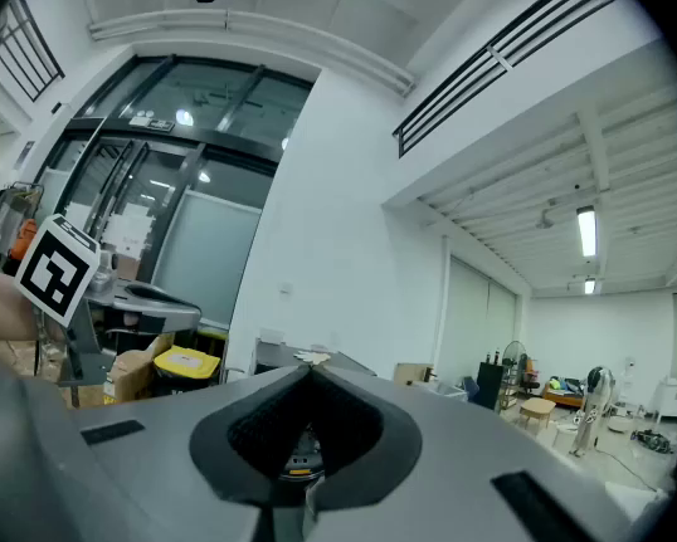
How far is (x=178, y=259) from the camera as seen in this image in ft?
4.631

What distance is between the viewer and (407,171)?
1780mm

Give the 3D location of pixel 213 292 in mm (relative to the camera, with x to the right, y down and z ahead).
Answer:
(-1155, 198, 1521)

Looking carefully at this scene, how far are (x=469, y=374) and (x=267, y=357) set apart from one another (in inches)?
146.44

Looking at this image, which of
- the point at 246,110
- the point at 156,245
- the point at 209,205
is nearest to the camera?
the point at 156,245

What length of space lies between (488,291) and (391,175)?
3226mm

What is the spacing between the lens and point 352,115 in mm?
2170

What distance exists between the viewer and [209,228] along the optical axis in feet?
5.164

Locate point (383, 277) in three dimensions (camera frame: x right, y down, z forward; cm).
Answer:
(47.3, 6.5, 199.9)

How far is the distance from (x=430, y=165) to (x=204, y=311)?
2417 millimetres

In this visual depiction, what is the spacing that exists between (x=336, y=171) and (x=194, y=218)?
1549 mm

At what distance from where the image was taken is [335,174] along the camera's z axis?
6.230 feet

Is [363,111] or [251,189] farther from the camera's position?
[363,111]

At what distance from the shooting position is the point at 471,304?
119.74 inches

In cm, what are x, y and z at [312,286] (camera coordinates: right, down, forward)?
(-22.6, 13.3, 165.2)

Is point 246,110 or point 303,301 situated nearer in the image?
point 303,301

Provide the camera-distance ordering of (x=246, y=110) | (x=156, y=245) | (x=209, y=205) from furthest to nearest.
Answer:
(x=246, y=110) → (x=209, y=205) → (x=156, y=245)

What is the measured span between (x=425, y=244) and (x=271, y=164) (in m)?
2.109

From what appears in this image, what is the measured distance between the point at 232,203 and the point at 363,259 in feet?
4.793

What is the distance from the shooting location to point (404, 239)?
2211 millimetres

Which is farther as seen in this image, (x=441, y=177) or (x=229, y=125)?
(x=229, y=125)

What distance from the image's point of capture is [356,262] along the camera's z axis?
73.82 inches

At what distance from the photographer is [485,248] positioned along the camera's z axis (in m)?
3.013
